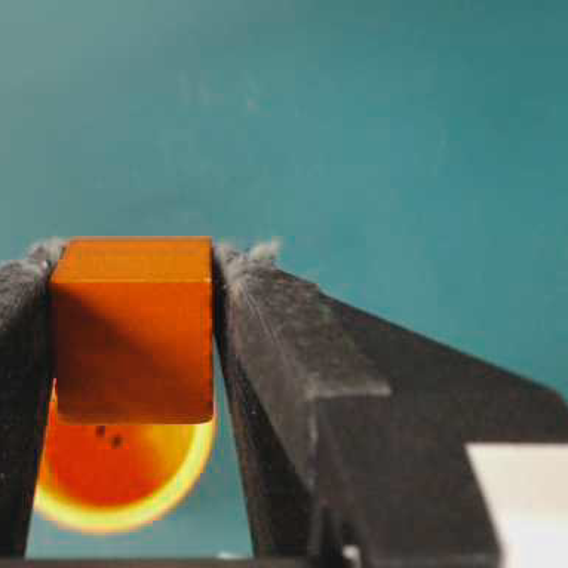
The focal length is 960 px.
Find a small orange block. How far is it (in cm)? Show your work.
Position in the image: (131, 297)
Edges: (130, 237), (132, 421)
Size in pixels = sqrt((132 - 130)**2 + (421 - 237)**2) = 184 px
True size ~ 3.0 cm
Distance = focal length * true size / size in pixels = 960 * 3.0 / 184 = 15.7 cm
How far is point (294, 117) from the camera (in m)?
0.344
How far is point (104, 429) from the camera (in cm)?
30.1
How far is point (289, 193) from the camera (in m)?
0.335
